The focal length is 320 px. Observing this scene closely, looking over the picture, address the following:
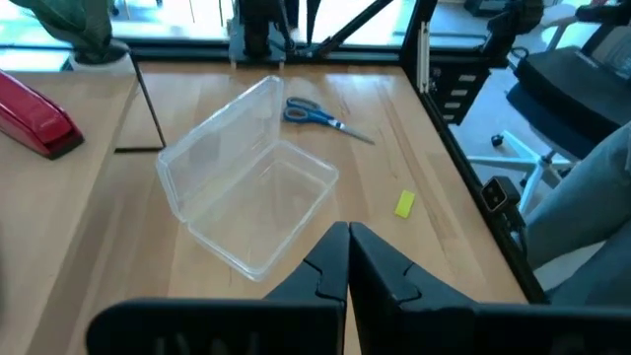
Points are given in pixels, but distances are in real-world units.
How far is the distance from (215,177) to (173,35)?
0.500 metres

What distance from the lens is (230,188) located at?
1.645 ft

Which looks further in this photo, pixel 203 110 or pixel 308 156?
pixel 203 110

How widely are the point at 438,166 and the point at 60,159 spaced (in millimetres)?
554

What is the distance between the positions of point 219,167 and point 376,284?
0.403 meters

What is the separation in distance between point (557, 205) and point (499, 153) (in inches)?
51.95

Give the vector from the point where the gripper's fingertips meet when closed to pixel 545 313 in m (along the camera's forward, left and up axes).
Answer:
(-0.076, -0.014, 0.005)

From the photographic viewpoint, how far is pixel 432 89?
865mm

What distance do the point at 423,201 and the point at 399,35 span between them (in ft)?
1.637

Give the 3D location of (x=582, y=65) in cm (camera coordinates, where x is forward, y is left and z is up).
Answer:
(141.2, -118.2, 51.8)

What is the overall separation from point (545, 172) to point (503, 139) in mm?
394

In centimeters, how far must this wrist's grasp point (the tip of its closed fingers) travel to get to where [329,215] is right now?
38.5

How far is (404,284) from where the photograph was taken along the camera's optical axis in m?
0.062

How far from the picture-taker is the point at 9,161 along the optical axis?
1.021 feet

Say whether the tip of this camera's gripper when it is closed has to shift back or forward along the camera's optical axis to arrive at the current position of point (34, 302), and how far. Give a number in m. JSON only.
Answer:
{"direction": "forward", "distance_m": 0.127}

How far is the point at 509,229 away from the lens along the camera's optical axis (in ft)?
1.639

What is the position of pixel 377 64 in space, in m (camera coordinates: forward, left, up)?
(0.798, -0.148, 0.293)

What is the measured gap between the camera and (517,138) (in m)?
1.981

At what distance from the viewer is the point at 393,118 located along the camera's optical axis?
0.663 metres

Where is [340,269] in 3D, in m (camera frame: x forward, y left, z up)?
(0.069, -0.005, -0.019)

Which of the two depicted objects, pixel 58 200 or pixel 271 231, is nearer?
pixel 58 200

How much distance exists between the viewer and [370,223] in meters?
0.492

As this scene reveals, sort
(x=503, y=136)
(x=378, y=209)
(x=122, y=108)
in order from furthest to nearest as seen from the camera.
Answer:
(x=503, y=136), (x=378, y=209), (x=122, y=108)

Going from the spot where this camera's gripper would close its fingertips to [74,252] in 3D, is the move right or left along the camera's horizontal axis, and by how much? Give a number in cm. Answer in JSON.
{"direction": "left", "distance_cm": 22.0}

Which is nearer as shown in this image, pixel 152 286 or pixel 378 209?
pixel 152 286

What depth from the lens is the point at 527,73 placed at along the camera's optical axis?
136.3 cm

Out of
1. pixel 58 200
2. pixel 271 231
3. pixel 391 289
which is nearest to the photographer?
pixel 391 289
